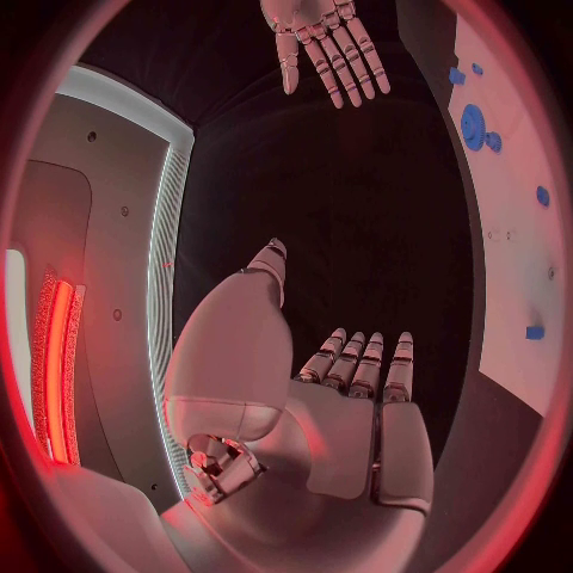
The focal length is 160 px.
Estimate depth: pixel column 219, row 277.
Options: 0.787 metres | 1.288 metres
0.787 metres
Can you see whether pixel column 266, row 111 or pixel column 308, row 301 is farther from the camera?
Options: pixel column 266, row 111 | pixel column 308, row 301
pixel column 266, row 111
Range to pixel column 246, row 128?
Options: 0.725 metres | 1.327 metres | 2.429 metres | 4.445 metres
0.725 metres
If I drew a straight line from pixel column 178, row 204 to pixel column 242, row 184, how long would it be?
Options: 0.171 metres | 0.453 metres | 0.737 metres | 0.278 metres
0.737 metres
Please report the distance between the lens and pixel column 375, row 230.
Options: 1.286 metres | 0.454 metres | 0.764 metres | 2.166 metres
0.454 metres
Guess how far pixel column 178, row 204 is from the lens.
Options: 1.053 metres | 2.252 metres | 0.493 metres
1.053 metres
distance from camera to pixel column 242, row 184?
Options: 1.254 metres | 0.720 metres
0.720 metres
